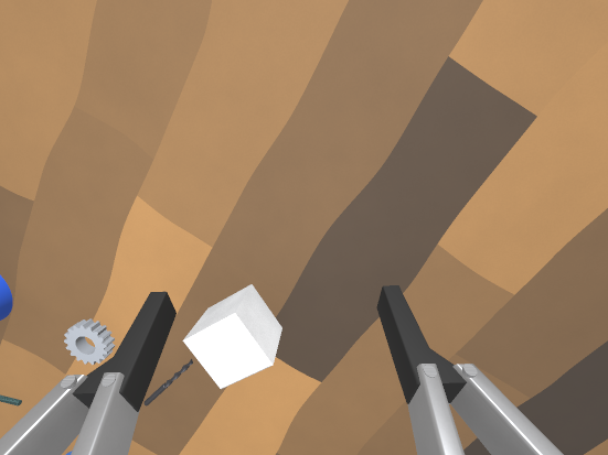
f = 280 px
[request] What depth would a depth sensor at the camera report for the gear seen at <84, 346>?
A) 3.9 cm
B) 40.3 cm
C) 8.5 cm
D) 18.5 cm
[reply] D) 18.5 cm
[request] What is the true 3D distance from point <441, 242> to the block seen at <235, 337>?
A) 12.0 cm
B) 20.5 cm
C) 7.0 cm
D) 35.1 cm
[reply] A) 12.0 cm
[request] Let me know the depth of point <192, 304>.
A) 5.6 cm
B) 17.4 cm
C) 9.9 cm
[reply] B) 17.4 cm
[request] What is the depth value of the block seen at <235, 337>?
A) 23.3 cm
B) 13.7 cm
C) 39.8 cm
[reply] B) 13.7 cm
[request] Find the distance between point <61, 99> and the camera.
A) 14.9 cm
B) 26.8 cm
[reply] A) 14.9 cm
[request] How much more distant from the viewpoint is point <51, 285> than point <441, 242>?
A) 5.5 cm
B) 23.3 cm
C) 2.7 cm
D) 11.3 cm
[reply] C) 2.7 cm
[request] the depth at point <552, 275>?
A) 3.8 cm
B) 15.2 cm
C) 30.5 cm
D) 7.6 cm
[reply] B) 15.2 cm
